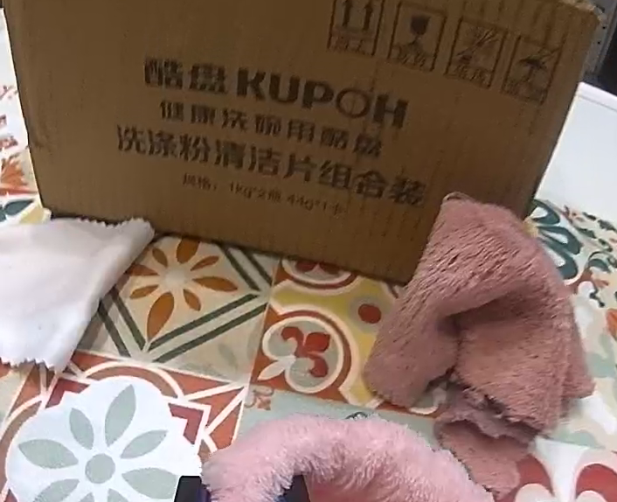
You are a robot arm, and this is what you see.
distance from camera to pixel column 577, row 212? Tell me briefly. Answer: Looks like 34.9 centimeters.
Which of pixel column 120, row 90 and pixel column 584, row 273 is the camera farther from? Tell me briefly. Answer: I'd go with pixel column 584, row 273.
Report the depth value at pixel column 343, row 105. Tell me briefly. Answer: About 20.1 centimeters from the camera.
depth of pixel column 600, row 285
Tell me briefly. Answer: Close to 29.3 centimeters.
Which is nearer to the camera, would you say: pixel column 559, row 70 or pixel column 92, row 282? Tell me briefly. Answer: Looks like pixel column 559, row 70.
